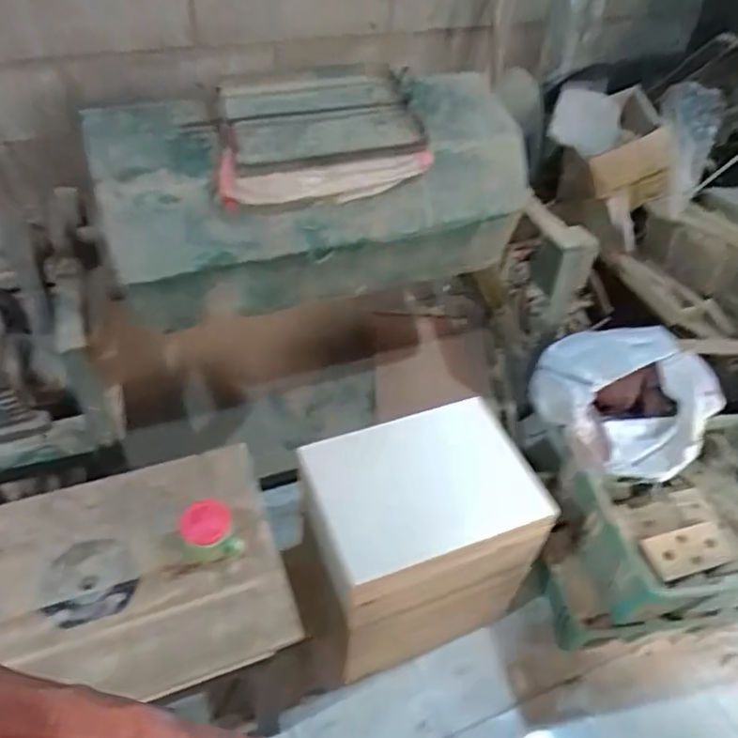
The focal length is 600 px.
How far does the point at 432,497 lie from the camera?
1233 mm

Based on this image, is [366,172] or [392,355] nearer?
[366,172]

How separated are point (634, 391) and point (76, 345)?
1.179 meters

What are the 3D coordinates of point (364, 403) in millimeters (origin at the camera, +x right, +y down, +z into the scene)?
(-13, 105, 1852)

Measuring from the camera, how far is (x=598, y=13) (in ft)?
6.800

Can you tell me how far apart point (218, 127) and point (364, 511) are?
832 mm

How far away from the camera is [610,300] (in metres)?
1.843

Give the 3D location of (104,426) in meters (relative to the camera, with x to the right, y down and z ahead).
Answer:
(-0.578, 0.126, 1.320)

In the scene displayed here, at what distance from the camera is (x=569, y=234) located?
1.508 m

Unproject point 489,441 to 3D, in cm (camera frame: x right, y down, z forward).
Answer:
(24.9, 15.0, 124.5)

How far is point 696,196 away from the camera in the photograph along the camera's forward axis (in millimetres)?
1701

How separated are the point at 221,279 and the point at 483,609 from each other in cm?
93.0

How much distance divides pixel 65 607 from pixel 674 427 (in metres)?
1.258

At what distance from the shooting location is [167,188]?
3.693ft

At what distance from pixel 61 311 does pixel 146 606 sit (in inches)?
23.83

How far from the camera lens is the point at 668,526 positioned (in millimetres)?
1268

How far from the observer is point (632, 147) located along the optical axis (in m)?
1.672

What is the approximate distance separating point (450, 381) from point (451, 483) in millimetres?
636

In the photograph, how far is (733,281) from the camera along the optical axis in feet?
5.038

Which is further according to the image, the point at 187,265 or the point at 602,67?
the point at 602,67

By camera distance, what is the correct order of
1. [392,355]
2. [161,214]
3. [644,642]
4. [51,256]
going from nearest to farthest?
[161,214] < [51,256] < [644,642] < [392,355]

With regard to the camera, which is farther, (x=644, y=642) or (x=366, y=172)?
(x=644, y=642)

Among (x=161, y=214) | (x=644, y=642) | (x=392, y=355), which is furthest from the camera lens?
(x=392, y=355)
